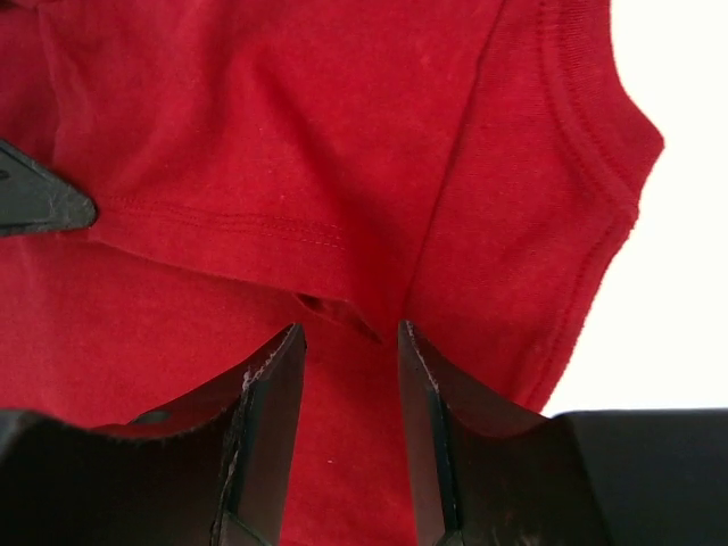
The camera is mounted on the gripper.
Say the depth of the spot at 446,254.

I'd say 17.0 cm.

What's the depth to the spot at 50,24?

Looks like 19.6 cm.

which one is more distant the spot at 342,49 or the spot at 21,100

The spot at 21,100, by depth.

